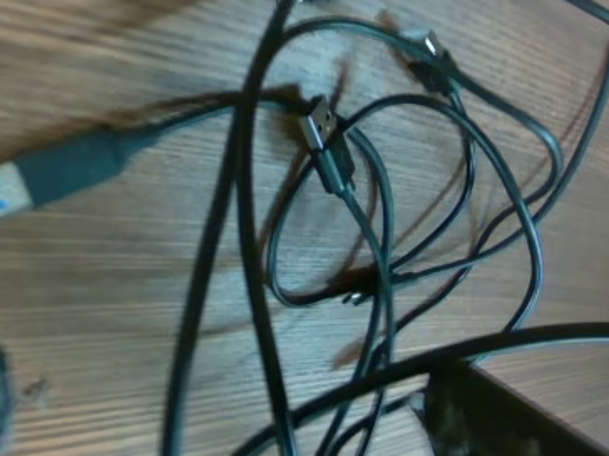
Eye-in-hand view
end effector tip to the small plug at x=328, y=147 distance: 10.3 cm.
